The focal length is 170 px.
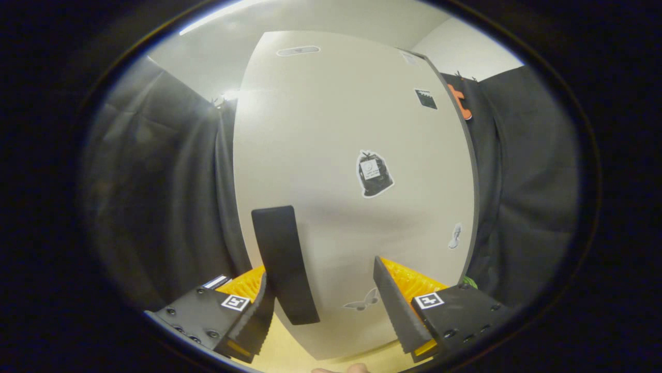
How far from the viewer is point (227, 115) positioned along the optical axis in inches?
24.61

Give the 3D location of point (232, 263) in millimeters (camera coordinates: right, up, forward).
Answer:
(-422, -331, 548)

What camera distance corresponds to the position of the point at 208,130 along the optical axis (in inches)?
22.38

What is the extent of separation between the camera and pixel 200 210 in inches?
20.16

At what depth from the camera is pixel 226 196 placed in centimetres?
57.0

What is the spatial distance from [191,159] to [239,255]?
19.36 inches

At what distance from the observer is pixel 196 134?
522 millimetres

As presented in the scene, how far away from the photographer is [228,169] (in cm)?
58.0

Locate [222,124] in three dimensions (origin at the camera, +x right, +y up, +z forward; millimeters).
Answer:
(-536, 378, 613)

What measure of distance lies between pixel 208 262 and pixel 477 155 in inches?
51.47

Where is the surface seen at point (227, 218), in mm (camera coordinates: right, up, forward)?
(-422, -115, 562)

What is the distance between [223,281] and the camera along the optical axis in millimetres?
392

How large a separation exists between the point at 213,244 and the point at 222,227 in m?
0.09

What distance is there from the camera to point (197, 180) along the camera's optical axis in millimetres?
519

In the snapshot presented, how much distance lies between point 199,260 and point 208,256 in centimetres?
4.9

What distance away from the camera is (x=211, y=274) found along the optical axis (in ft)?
1.53
